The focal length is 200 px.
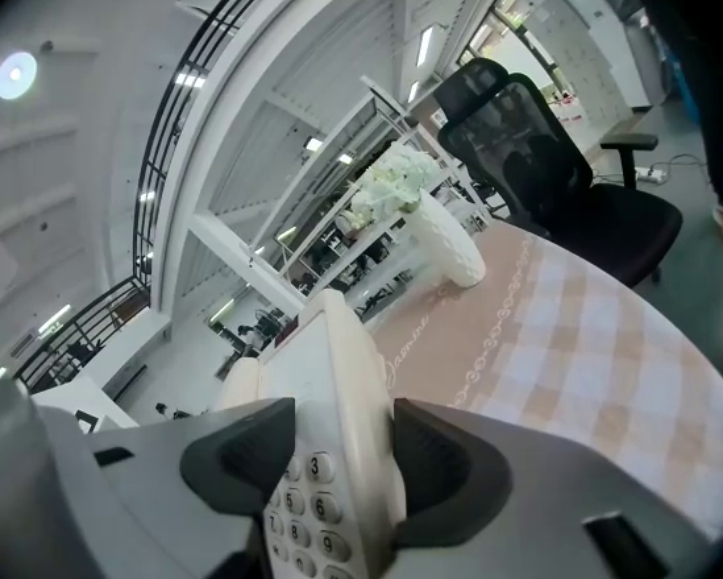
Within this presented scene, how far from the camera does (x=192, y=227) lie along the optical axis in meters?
1.741

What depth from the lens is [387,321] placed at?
49.5 cm

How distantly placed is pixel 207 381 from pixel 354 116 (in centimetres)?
521.0

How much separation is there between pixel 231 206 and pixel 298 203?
1444 mm

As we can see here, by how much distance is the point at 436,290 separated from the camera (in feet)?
1.393

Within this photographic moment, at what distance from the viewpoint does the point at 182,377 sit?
3.066 m

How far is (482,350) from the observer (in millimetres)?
239

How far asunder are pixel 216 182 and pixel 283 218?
83.9 cm

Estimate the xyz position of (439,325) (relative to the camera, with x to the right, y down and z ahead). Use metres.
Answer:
(0.140, 0.062, 0.343)

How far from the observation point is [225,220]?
8.776 ft

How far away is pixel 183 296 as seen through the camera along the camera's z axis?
10.228ft

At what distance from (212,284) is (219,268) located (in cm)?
43.1

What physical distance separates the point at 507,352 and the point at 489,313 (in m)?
0.078

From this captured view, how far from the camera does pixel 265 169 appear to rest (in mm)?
2704

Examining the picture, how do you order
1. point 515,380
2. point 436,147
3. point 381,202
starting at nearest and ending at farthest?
point 515,380 → point 381,202 → point 436,147

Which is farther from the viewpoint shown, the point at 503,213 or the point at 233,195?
the point at 233,195

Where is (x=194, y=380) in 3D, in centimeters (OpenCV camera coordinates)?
(-360.5, 194.5, 321.2)

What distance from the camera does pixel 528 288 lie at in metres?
0.241

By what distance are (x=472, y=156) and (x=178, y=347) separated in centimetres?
553.5

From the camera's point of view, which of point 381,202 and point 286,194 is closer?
point 381,202

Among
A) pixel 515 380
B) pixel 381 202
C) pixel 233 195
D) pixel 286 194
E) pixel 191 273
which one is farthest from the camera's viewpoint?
pixel 191 273

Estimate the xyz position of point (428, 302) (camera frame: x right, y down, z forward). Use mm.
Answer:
(143, 27, 415)

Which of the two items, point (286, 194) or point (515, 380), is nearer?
point (515, 380)
